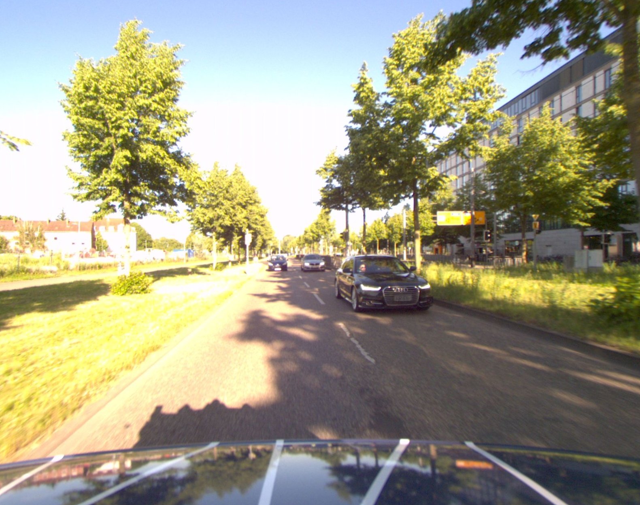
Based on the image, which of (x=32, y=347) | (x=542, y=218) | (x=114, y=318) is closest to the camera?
(x=32, y=347)

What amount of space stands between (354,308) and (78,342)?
6.61 meters

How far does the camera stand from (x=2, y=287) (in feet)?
56.2

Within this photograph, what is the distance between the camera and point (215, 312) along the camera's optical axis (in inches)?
407

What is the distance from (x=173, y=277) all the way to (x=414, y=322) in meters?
19.3

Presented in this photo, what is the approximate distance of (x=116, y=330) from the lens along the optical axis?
296 inches

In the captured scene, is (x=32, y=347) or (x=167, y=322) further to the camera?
(x=167, y=322)

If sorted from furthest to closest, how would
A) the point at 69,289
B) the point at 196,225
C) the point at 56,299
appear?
1. the point at 196,225
2. the point at 69,289
3. the point at 56,299

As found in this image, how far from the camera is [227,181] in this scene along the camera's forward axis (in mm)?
32986

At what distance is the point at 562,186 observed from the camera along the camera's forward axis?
2535 centimetres

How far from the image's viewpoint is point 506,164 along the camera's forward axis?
25908 mm

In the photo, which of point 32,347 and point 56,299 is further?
point 56,299

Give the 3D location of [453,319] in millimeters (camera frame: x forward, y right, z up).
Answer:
(9220, 3118, -1600)

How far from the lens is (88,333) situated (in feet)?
24.7

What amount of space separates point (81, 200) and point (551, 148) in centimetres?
2610

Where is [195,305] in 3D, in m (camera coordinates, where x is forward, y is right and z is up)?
(10.98, -3.89, -1.65)

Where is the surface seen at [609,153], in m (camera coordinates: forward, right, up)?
(18.92, 13.31, 4.61)

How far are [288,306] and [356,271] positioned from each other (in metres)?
2.45

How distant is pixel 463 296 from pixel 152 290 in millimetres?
13274

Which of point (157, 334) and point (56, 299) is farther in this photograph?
point (56, 299)

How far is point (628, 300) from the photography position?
20.0 ft

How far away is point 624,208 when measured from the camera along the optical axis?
37392 millimetres

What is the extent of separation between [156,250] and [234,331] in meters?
55.6
